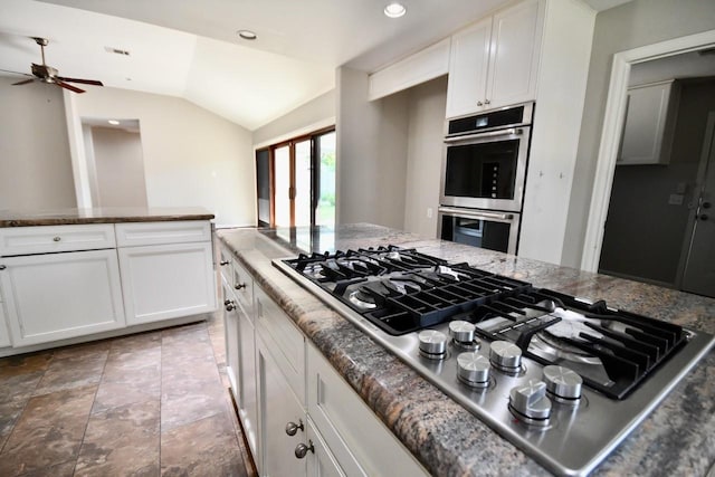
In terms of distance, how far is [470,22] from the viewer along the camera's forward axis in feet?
7.46

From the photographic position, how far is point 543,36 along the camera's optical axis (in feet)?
6.21

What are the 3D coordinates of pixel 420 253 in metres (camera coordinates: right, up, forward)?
(0.26, -0.06, 1.32)

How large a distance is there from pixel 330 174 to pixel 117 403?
3.64m

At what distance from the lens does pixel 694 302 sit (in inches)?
34.9

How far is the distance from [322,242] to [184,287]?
64.4 inches

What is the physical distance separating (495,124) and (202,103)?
21.4 feet

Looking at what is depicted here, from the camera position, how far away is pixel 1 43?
3797 millimetres

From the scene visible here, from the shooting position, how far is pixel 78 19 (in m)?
3.34

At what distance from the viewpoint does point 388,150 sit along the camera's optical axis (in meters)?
3.58

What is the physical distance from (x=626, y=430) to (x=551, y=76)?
2.22 m

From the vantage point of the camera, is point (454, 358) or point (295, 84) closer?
point (454, 358)

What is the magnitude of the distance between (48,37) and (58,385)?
411cm

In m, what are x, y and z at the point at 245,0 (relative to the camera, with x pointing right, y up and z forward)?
(-0.73, 1.54, 2.09)

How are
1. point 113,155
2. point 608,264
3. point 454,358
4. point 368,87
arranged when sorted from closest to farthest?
1. point 454,358
2. point 368,87
3. point 608,264
4. point 113,155

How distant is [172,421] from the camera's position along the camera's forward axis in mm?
1674

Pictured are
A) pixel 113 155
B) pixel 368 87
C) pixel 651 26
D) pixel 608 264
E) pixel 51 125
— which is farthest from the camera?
pixel 113 155

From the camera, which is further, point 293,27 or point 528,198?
point 293,27

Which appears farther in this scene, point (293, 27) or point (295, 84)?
point (295, 84)

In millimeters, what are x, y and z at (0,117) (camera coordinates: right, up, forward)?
(-5515, 1864, 4973)

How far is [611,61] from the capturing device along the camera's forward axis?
2.11m

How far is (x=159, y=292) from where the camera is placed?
2.47m

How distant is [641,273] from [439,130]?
2892 millimetres
